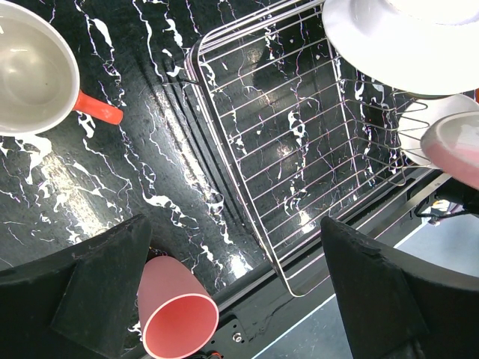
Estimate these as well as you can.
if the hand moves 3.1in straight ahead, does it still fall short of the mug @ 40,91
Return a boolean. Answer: True
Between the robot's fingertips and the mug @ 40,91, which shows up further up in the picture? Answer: The mug @ 40,91
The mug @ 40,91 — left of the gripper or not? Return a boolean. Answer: True
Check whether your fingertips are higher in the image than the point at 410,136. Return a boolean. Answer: False
